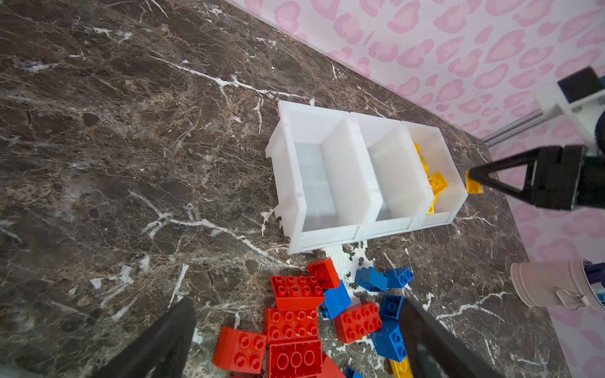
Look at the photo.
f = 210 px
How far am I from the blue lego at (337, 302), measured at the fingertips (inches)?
8.5 inches
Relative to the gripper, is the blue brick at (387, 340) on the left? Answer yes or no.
no
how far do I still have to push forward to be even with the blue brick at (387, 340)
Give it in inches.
4.0 inches
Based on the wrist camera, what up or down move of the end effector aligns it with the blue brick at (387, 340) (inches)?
8.0 inches down
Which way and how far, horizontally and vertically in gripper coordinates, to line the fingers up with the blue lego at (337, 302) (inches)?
2.2 inches right, 6.5 inches down
